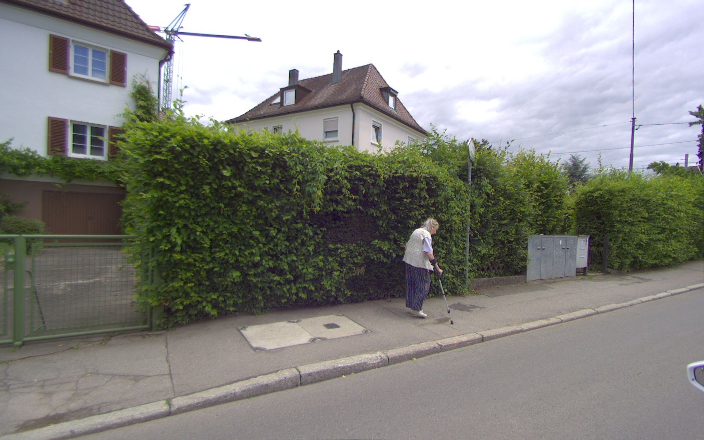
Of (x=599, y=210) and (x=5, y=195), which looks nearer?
(x=599, y=210)

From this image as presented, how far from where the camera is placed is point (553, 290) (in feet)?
25.7

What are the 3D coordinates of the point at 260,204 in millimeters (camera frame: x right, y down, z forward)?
(-1336, -249, 5100)

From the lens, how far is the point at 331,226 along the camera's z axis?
19.0 feet

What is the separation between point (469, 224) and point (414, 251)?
95.7 inches

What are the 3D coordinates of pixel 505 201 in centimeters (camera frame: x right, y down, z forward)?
(347, -47, 832)

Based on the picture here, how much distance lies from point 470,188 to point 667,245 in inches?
428

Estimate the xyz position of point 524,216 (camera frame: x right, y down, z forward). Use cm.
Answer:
(408, -14, 870)

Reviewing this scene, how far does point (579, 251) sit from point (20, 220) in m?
16.4

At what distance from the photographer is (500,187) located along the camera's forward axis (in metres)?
8.24

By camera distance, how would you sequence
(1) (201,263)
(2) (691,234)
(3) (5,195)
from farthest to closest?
(2) (691,234), (3) (5,195), (1) (201,263)

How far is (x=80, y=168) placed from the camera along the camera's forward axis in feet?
43.5

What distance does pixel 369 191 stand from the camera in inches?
235

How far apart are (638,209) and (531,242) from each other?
5.87m

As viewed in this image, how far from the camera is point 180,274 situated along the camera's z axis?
4707 millimetres

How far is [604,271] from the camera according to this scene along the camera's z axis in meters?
10.9

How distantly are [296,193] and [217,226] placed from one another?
3.93ft

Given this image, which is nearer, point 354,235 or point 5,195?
point 354,235

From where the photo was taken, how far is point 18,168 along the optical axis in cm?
1212

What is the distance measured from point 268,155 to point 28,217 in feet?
37.1

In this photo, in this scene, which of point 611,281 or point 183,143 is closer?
point 183,143

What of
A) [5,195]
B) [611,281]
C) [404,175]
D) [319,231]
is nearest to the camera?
[319,231]

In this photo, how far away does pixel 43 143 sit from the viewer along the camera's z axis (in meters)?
12.9
